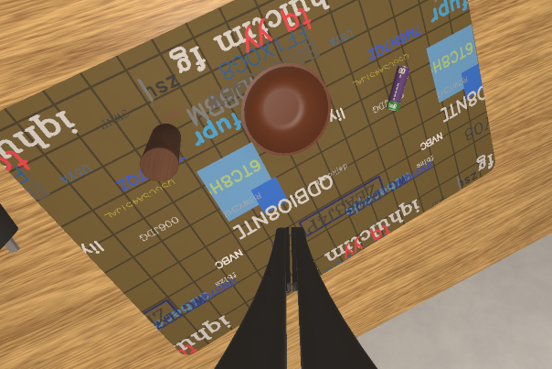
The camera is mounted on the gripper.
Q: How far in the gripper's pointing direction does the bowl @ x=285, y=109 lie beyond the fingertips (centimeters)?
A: 21.1 cm
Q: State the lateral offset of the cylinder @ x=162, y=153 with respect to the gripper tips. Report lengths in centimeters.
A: Left 9.6 cm
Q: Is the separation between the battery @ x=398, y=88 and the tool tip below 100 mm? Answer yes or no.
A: No
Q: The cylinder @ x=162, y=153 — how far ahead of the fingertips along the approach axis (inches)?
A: 4.1 in
